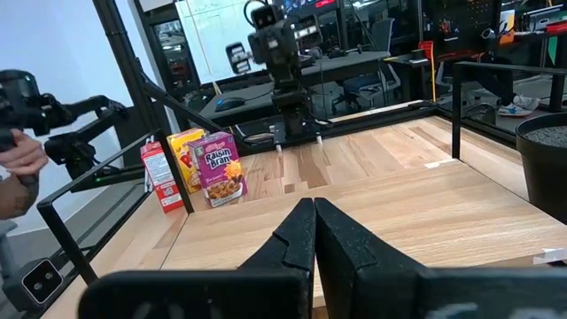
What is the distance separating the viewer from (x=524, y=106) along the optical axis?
2.961 m

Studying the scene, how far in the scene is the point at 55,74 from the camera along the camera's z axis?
2.342 m

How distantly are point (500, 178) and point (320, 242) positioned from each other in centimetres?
45.5

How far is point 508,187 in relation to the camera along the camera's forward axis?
15.91 inches

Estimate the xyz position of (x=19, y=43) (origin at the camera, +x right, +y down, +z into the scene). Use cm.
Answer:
(-198.8, -86.8, 211.3)

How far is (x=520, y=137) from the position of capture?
321 mm

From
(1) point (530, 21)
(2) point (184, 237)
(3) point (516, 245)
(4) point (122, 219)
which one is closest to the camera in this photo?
(3) point (516, 245)

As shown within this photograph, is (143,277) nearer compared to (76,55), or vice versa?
(143,277)

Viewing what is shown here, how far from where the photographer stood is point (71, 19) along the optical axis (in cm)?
255.5

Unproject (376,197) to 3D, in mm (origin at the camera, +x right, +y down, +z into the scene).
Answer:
(110, 45, 367)

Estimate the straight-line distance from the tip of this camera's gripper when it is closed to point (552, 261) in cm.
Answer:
26.1

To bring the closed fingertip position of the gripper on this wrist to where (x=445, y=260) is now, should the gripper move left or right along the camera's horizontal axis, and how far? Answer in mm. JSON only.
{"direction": "right", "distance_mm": 127}

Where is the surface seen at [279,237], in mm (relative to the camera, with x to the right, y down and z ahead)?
(-2, 19, 74)

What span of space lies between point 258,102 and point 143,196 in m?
0.622

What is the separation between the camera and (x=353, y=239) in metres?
0.072

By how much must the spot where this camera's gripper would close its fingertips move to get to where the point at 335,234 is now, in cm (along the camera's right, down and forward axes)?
(0.2, 0.0, -3.3)

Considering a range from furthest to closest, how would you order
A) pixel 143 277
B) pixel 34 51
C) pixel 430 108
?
pixel 34 51 → pixel 430 108 → pixel 143 277

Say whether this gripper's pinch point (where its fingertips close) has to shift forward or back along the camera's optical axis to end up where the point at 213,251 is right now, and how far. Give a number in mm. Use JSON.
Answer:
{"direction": "forward", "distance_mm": 227}

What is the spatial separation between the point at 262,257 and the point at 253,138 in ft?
2.634

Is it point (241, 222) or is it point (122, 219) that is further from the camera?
point (122, 219)

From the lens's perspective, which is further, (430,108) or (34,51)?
(34,51)

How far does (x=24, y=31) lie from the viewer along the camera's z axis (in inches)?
84.84

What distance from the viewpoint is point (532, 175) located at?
0.327 metres

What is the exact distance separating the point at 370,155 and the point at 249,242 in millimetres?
364

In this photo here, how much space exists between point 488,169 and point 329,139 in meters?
0.373

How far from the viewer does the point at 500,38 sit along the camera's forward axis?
294.3 centimetres

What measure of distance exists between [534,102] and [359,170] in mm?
3332
